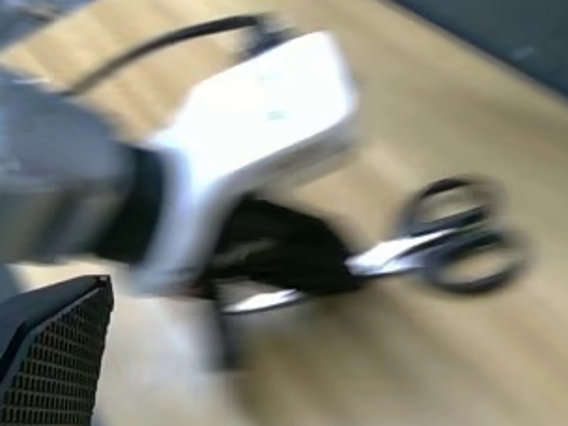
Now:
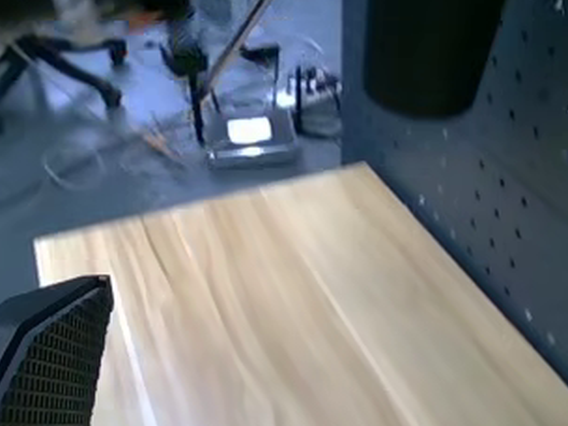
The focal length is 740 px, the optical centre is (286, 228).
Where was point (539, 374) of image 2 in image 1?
[458, 59]
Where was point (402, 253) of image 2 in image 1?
out of view
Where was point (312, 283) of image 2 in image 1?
[216, 46]
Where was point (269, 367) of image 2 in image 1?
hidden
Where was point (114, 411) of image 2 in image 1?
hidden
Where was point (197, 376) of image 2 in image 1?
hidden
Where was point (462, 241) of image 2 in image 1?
out of view
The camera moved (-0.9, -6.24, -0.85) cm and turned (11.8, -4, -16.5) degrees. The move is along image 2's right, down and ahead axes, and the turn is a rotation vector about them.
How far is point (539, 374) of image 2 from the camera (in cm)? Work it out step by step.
Same point in image 1: (458, 59)
Lens distortion: small
With the camera's turn undone = (458, 59) rotated by (-11.8, 4, 16.5) degrees = (529, 273)
Disparity in y = 273 − 374 = -101 px
Pixels from centre = 273 − 228 = 45 px
Depth = (focal length × move down − pixels from centre × move ahead) / disparity = (740 × (-6.24) − 45 × (-0.85)) / (-101) = (-4617.6 − (-38.25)) / (-101) = -4579.35 / (-101) = 45.3 cm
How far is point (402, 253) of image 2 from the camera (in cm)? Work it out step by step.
Same point in image 1: out of view, so can't triangulate
Depth ≈ 54.9 cm
